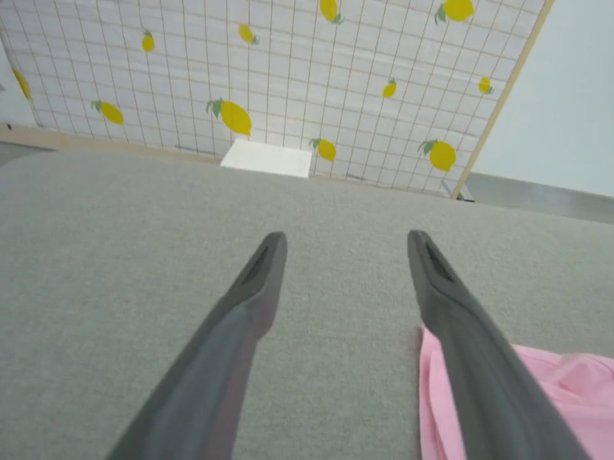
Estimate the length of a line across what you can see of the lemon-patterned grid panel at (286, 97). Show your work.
Real size: about 122.3 cm
Edge pixels: (31, 97), (500, 97)
Apparent size = 500 - 31 = 469 px
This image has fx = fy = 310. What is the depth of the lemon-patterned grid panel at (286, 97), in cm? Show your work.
Distance = focal length * real size / apparent size = 310 * 122.3 / 469 = 80.8 cm
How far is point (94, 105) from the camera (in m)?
0.813
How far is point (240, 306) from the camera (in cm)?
7.6
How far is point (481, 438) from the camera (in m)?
0.055
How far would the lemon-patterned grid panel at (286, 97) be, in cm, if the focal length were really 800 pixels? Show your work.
Distance = focal length * real size / apparent size = 800 * 122.3 / 469 = 208.6 cm
